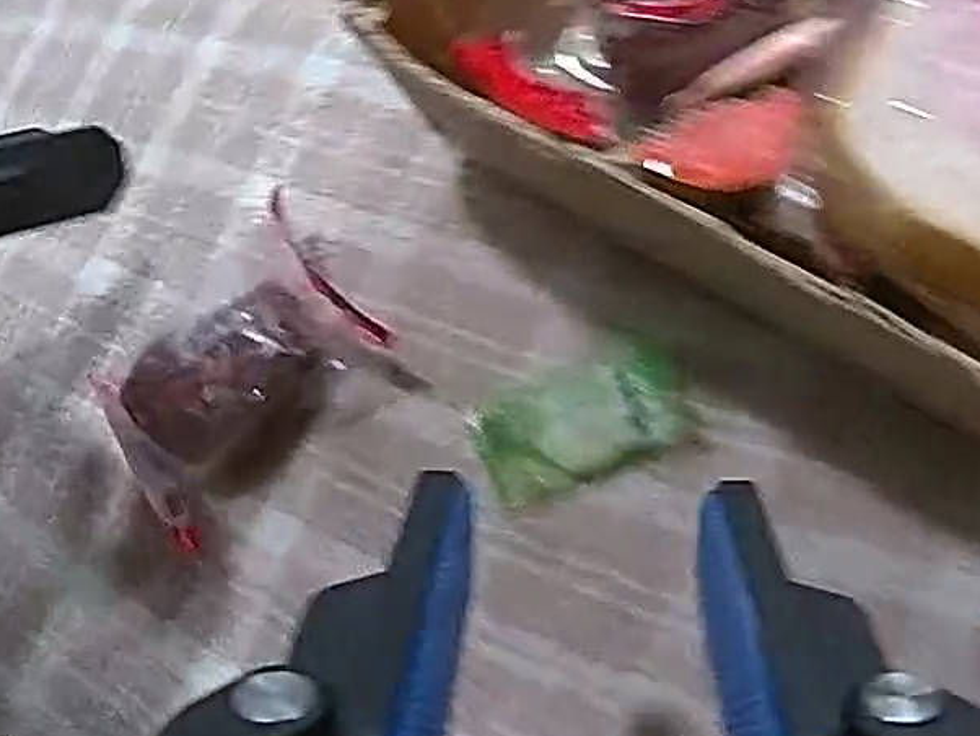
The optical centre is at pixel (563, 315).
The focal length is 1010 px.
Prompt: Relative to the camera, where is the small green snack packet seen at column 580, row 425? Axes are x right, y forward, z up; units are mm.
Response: (2, 207, -36)

